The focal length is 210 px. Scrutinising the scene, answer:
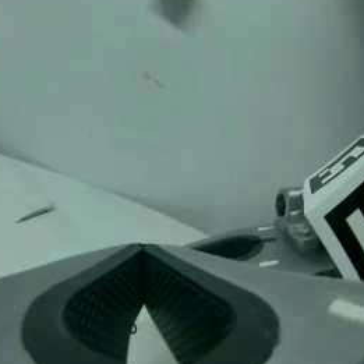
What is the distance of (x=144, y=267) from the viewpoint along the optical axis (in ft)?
0.355

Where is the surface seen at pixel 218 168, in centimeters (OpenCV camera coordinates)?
(11.3, -4.2, 66.2)

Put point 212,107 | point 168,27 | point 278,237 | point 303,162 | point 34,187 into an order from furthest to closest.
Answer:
1. point 303,162
2. point 212,107
3. point 168,27
4. point 34,187
5. point 278,237

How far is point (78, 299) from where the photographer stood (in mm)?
64

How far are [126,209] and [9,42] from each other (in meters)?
0.484

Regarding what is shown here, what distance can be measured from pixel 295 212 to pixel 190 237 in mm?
449

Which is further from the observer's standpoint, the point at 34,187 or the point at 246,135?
the point at 246,135

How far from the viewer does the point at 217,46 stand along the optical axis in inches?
19.19

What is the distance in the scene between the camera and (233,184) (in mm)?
721

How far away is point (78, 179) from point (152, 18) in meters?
0.440

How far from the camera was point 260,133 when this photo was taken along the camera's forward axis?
26.54 inches

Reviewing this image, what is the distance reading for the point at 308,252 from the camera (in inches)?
5.14

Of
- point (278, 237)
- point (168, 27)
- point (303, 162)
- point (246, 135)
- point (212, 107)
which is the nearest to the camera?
point (278, 237)

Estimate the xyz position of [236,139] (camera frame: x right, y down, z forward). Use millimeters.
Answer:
(169, -129, 643)

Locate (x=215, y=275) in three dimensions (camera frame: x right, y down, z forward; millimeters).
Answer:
(14, 38, 86)

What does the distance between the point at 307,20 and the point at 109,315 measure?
2.992 feet

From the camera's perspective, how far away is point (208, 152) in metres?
0.621

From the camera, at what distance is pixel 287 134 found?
73.6cm

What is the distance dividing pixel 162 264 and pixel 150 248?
0.014 metres

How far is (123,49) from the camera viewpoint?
401 mm

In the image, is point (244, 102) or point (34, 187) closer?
point (34, 187)

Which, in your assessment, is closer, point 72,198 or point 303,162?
point 72,198

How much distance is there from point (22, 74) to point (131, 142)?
309mm
